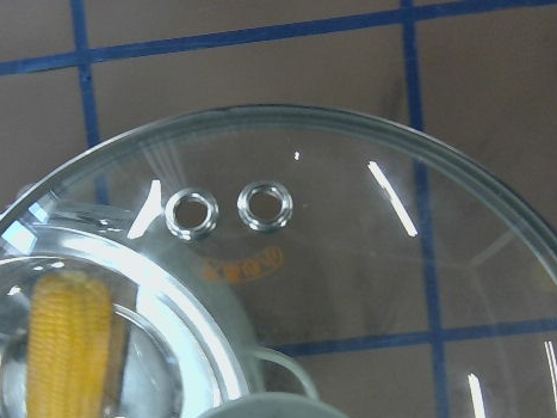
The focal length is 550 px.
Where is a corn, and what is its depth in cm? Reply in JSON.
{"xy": [72, 311], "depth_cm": 25.9}
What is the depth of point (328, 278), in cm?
41.4
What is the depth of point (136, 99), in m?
0.411
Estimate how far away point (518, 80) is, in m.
0.395
